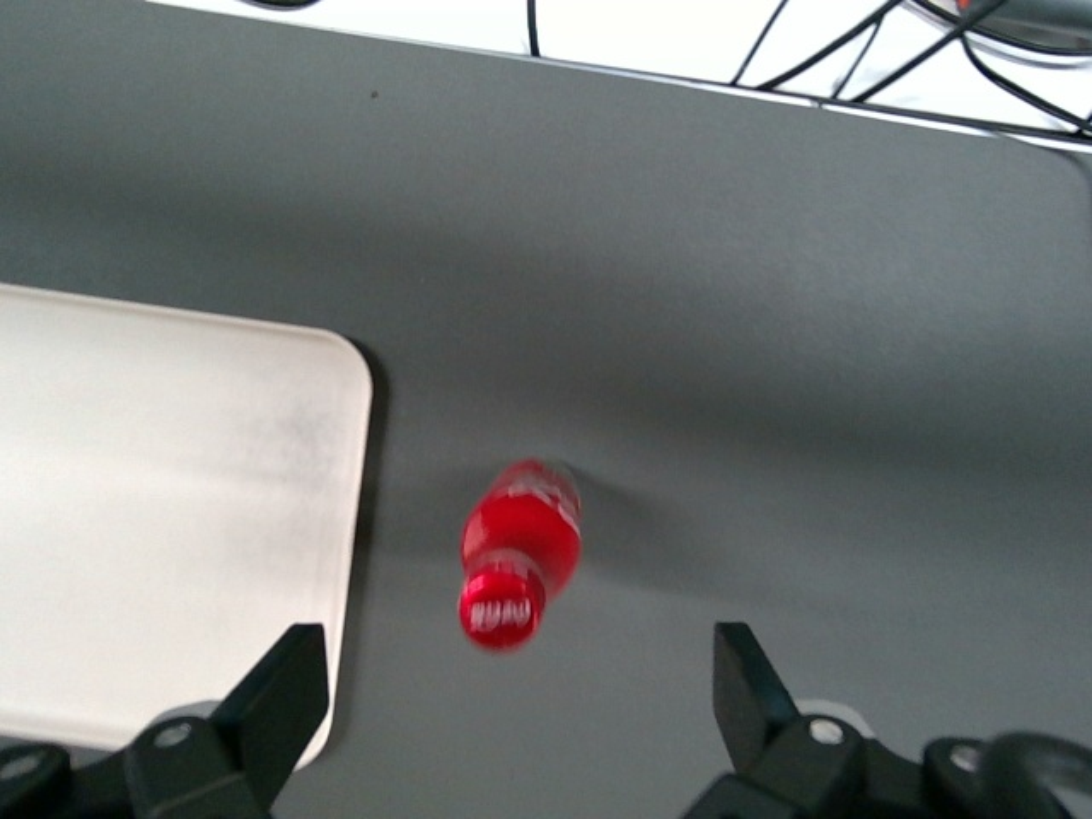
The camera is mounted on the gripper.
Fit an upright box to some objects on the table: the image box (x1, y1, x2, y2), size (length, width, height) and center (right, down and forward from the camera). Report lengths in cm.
- red bottle: [459, 459, 580, 650], [4.4, 4.3, 18.4], [-0.8, 4.9, 30.1] cm

